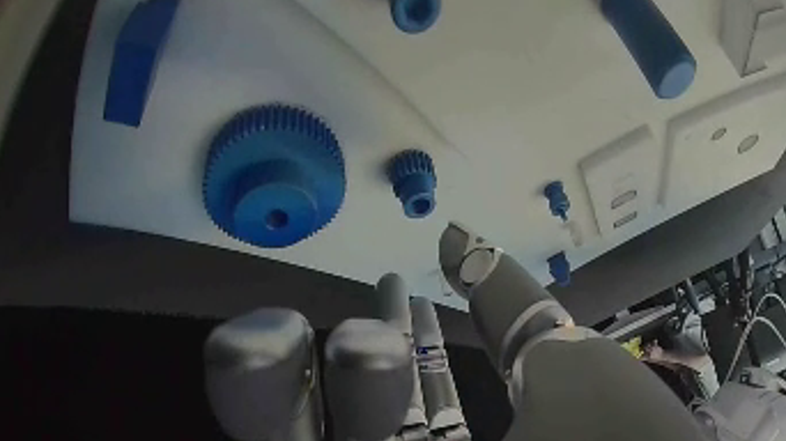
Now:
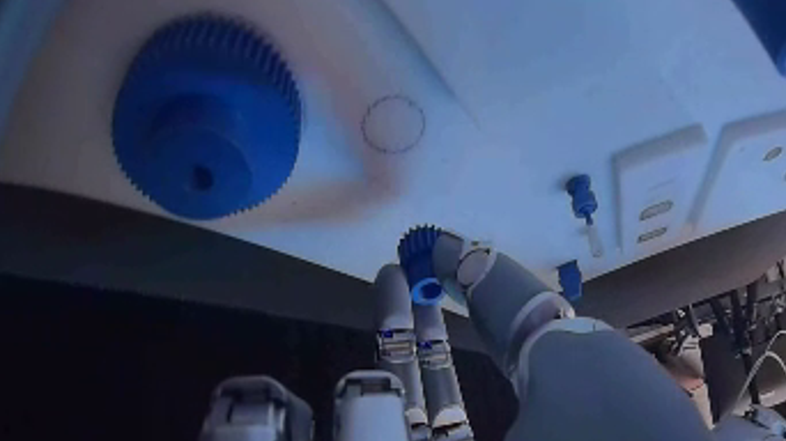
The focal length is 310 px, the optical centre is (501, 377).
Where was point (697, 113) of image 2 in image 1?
[641, 116]
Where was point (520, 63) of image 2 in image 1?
[495, 114]
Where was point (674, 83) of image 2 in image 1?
[615, 100]
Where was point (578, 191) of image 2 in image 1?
[553, 194]
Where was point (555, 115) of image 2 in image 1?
[526, 143]
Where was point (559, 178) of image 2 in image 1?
[537, 186]
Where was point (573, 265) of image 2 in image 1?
[561, 256]
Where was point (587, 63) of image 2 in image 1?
[543, 103]
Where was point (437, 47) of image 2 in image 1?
[438, 114]
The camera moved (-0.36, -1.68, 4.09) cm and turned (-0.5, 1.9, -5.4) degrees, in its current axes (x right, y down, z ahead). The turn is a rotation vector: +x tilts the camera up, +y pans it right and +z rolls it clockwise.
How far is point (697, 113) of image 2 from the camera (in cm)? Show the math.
Same point in image 1: (641, 116)
Lens distortion: too large to triangulate
Depth by eye: about 11.0 cm
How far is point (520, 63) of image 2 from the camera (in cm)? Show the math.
Same point in image 1: (495, 114)
Lens distortion: too large to triangulate
Depth by eye: about 7.7 cm
